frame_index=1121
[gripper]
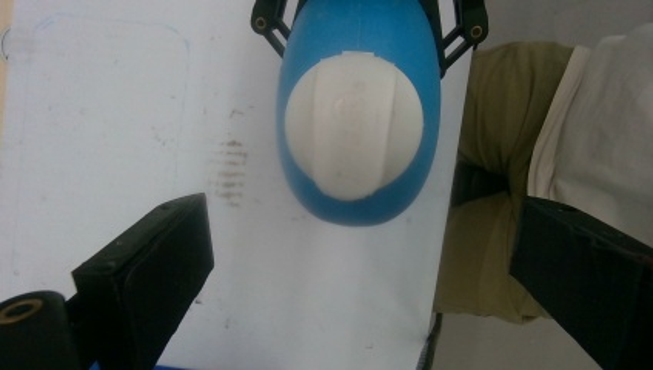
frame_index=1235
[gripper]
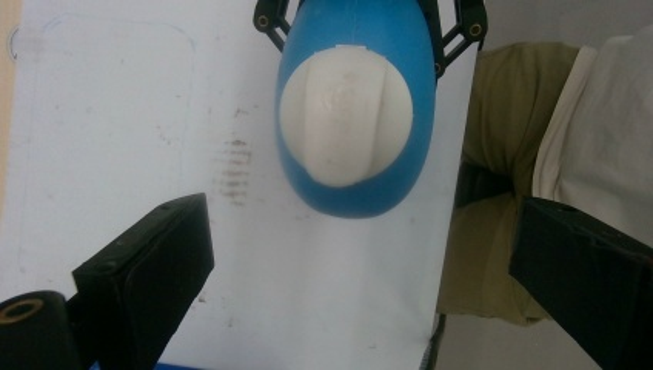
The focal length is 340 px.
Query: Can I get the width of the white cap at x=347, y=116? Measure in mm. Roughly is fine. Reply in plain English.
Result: 31 millimetres wide.
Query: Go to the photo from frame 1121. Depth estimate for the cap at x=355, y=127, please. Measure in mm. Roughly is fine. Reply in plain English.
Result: I'd say 74 millimetres.
